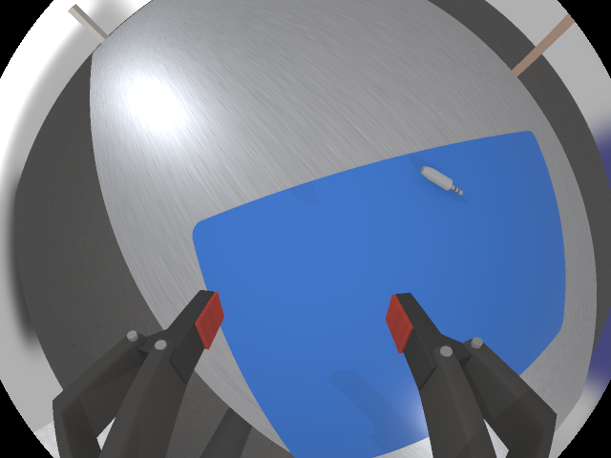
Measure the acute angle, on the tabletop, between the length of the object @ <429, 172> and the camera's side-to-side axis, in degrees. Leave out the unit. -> 24
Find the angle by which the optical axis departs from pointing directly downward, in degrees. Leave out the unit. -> 5
